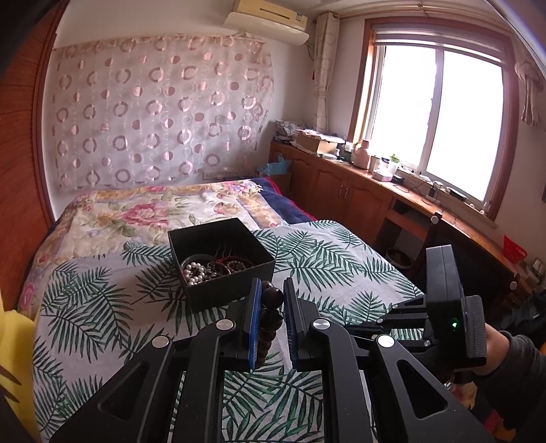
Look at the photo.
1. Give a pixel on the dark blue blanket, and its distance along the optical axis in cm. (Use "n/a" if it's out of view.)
[283, 204], 128.9 cm
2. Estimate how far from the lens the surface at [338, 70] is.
166.2 cm
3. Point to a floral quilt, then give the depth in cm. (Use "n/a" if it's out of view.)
[143, 214], 96.0 cm
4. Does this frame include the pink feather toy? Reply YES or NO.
NO
